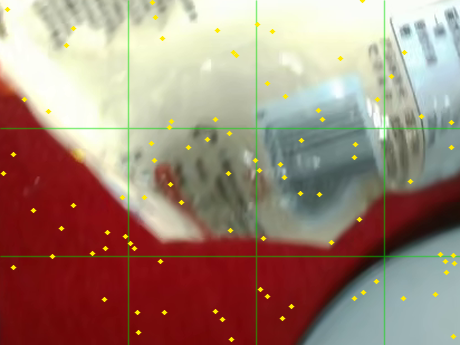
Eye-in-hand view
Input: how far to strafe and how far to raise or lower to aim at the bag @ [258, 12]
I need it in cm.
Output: 0 cm left, 3 cm up.
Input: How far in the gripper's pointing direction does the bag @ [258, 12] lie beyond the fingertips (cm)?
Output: 6 cm.
